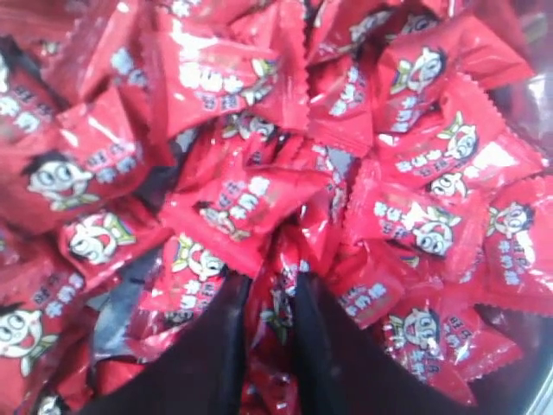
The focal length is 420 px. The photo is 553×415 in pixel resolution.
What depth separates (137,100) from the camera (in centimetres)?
9.7

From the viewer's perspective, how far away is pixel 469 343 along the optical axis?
150 millimetres

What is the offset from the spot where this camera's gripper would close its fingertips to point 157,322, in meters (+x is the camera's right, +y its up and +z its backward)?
(-0.033, -0.006, -0.001)

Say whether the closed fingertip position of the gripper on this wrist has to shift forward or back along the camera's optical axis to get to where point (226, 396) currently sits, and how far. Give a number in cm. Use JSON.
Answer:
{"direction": "back", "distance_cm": 5.5}

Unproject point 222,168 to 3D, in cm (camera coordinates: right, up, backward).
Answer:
(-1.3, 0.5, -10.8)

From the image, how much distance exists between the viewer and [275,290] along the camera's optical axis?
0.108 m

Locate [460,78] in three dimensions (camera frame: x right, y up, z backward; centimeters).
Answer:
(5.7, 3.4, -13.1)

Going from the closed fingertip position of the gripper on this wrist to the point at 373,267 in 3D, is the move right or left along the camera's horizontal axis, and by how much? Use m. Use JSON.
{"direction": "right", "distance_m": 0.029}

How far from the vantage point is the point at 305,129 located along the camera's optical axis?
0.369 ft

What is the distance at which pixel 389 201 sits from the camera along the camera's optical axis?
134 millimetres

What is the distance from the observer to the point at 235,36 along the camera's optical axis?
99 mm

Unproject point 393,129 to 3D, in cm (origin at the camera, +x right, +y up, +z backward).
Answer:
(3.6, 1.8, -13.0)

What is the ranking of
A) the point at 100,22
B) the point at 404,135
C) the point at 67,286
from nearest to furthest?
1. the point at 100,22
2. the point at 67,286
3. the point at 404,135

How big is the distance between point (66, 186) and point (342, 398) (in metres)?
0.072

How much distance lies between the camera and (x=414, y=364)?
0.451ft

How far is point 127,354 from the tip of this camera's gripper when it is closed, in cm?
4.9

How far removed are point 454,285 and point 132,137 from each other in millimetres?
117

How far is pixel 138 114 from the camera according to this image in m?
0.098

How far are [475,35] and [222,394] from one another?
11.5 cm

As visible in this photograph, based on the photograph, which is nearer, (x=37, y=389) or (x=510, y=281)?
(x=37, y=389)

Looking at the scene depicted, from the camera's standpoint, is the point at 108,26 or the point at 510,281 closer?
the point at 108,26

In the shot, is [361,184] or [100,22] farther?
[361,184]

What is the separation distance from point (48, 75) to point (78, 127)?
0.013 m

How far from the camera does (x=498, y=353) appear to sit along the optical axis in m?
0.151

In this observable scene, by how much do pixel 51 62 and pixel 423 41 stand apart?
90mm

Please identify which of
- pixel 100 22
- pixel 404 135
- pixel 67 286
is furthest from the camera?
pixel 404 135

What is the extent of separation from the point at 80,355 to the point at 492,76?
0.148 m
